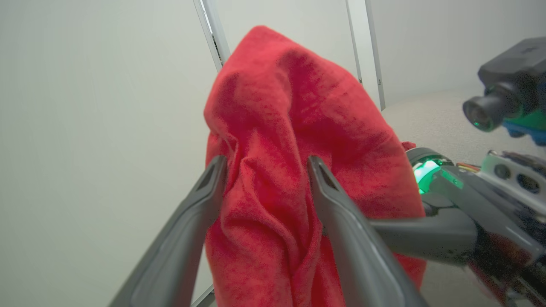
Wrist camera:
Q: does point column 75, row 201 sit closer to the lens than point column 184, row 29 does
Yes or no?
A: yes
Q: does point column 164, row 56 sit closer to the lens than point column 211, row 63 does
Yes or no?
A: yes
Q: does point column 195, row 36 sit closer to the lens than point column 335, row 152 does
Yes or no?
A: no
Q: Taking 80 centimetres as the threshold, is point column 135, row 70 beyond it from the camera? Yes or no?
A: no
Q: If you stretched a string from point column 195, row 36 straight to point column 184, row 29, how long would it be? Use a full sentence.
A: distance from point column 195, row 36 to point column 184, row 29 is roughly 3.6 centimetres
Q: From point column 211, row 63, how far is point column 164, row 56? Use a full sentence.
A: The real-world distance between point column 211, row 63 and point column 164, row 56 is approximately 14.7 centimetres.
